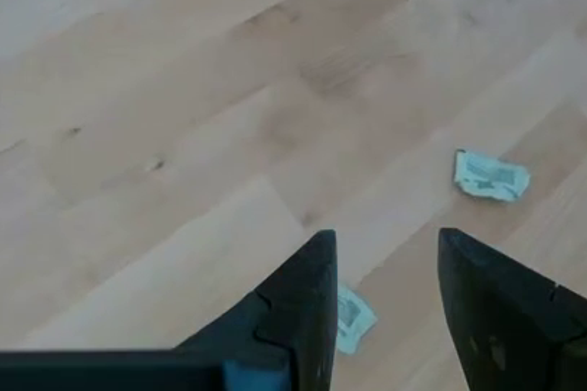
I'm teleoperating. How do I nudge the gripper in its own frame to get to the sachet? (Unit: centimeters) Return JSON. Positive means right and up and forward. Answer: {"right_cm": -0.5, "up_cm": -12.9, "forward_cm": 13.8}
